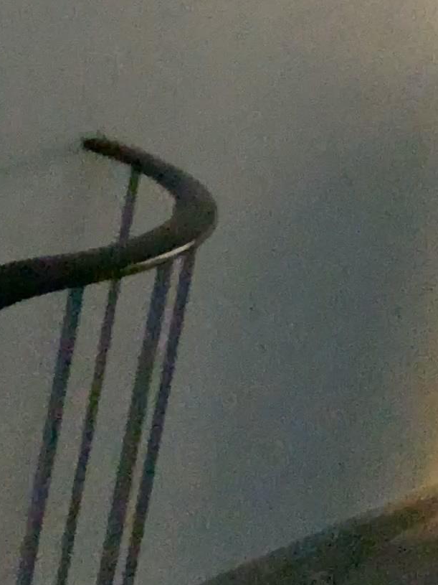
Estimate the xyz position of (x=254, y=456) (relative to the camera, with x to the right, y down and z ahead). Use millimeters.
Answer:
(68, 306, 2250)

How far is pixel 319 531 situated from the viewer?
8.33 feet

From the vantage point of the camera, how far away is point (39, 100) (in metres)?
1.55

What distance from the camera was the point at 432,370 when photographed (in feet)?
9.00

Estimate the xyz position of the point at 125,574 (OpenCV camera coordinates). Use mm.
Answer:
(-156, 467, 2013)

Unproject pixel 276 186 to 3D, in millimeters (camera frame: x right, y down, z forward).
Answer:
(102, -186, 2034)

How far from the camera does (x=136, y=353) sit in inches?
66.7

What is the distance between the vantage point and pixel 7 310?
159 cm

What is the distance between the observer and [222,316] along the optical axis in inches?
79.9

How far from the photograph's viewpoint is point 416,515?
277 centimetres

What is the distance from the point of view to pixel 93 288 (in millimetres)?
1623

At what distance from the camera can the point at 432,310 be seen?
8.68 ft
